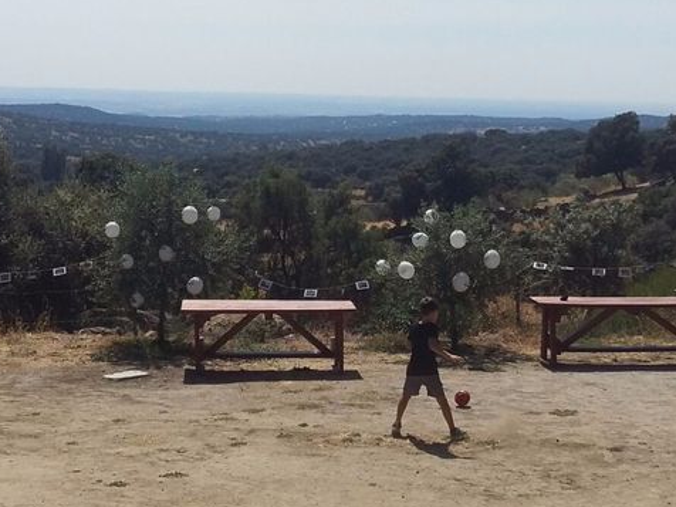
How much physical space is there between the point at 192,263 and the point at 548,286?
1094 centimetres

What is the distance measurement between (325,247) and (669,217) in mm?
11846

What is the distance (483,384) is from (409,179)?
116ft

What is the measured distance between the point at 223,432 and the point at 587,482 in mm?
3535

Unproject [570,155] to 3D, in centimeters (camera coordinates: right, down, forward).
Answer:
(1787, -754, 7705)

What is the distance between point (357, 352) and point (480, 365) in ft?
6.41

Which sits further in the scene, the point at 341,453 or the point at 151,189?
the point at 151,189

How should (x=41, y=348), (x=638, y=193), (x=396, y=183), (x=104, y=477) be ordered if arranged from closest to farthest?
(x=104, y=477) < (x=41, y=348) < (x=638, y=193) < (x=396, y=183)

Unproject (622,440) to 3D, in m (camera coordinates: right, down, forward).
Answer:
(2.75, 1.81, 9.70)

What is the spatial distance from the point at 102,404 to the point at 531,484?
5.12m

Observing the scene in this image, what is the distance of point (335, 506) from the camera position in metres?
7.51

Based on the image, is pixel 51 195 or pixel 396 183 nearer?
pixel 51 195

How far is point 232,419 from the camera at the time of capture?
34.2 feet

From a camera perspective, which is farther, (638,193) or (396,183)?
(396,183)

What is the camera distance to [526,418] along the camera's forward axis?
34.9 feet

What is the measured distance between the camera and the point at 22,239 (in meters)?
19.0

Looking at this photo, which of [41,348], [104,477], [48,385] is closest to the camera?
[104,477]

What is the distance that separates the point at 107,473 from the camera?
829 centimetres

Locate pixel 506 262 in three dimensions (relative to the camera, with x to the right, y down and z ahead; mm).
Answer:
(2523, 128, 15035)

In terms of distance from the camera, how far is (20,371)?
12.9m

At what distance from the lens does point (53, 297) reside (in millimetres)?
19574

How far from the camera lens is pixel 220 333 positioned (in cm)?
1734

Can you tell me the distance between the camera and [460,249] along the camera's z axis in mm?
14714
